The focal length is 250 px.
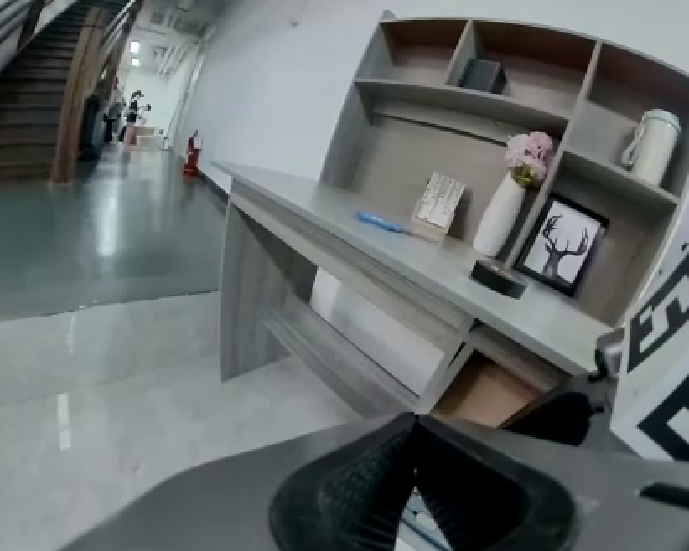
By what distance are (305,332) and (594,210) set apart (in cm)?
86.9

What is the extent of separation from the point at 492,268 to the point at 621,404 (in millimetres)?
242

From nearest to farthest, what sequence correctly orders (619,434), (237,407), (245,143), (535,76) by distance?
(619,434)
(535,76)
(237,407)
(245,143)

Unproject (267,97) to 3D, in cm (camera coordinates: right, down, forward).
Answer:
(-52.8, -110.5, 145.5)

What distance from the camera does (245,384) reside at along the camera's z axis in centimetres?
89.5

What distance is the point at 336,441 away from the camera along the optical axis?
74 mm

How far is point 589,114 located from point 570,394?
2.180ft

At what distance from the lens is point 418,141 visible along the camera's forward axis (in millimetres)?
687

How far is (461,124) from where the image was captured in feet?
1.903

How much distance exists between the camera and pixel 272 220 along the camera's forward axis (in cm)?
48.7

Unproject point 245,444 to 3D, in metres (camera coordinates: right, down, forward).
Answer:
(-0.326, 0.504, 0.688)

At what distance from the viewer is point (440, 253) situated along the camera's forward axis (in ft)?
1.156

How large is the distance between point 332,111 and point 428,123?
55.5 cm

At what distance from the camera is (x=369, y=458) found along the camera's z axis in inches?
2.60

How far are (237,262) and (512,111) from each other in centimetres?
78.9

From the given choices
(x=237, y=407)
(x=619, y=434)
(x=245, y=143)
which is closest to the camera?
(x=619, y=434)

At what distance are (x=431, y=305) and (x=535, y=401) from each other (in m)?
0.150

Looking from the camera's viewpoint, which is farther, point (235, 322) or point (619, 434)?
point (235, 322)

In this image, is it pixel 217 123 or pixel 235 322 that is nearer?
pixel 235 322

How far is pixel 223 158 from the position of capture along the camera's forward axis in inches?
78.19

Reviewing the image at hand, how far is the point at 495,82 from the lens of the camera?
46.0 centimetres

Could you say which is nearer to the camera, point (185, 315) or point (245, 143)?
point (185, 315)

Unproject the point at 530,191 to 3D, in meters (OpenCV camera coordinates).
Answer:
(0.420, -0.207, 0.472)
